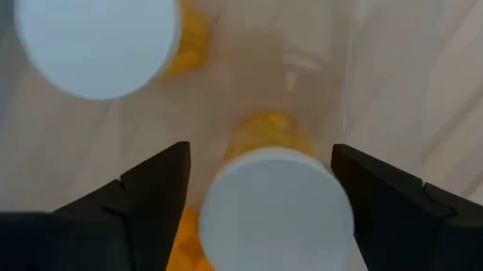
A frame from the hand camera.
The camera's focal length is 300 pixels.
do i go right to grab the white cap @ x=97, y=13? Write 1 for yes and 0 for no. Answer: 0
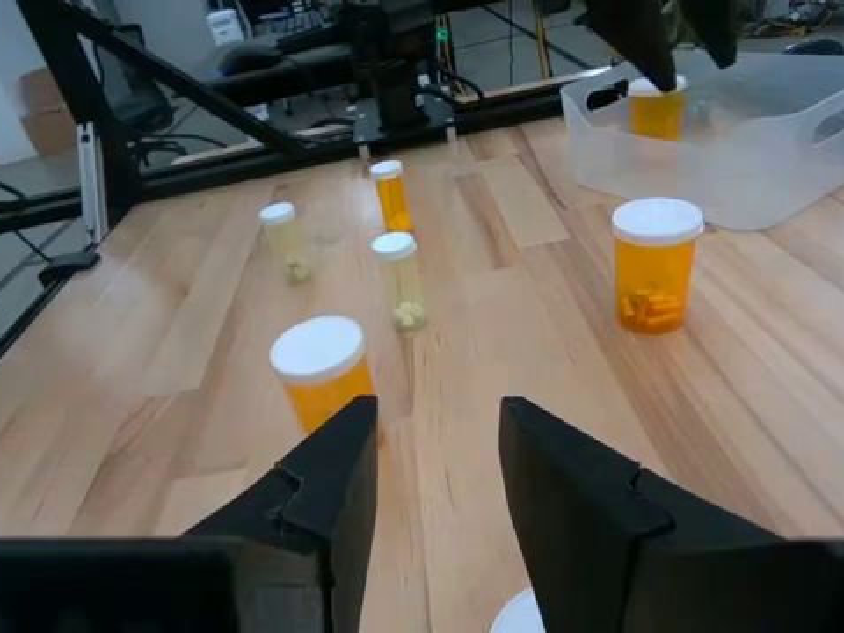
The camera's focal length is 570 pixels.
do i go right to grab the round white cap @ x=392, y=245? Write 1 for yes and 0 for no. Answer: 0
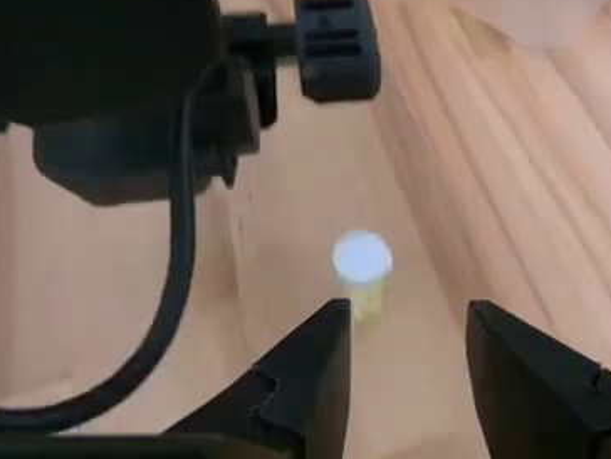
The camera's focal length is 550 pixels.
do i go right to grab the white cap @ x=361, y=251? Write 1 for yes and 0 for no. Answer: 0
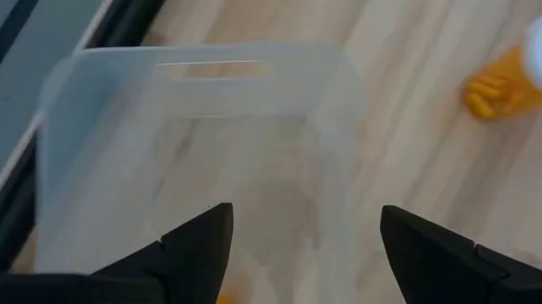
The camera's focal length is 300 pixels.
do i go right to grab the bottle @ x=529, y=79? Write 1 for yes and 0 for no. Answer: 1
